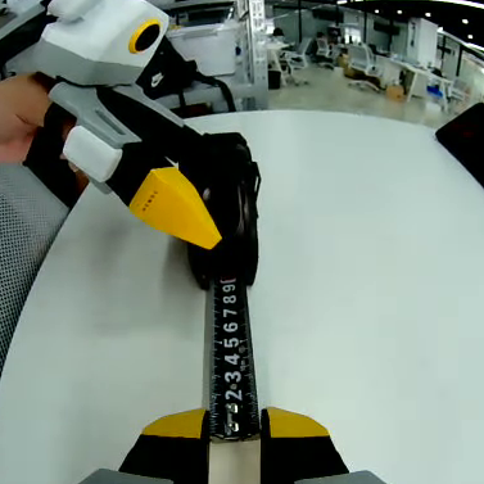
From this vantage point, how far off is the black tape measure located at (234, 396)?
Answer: 11.9 centimetres
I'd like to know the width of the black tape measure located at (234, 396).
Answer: 2.1 centimetres
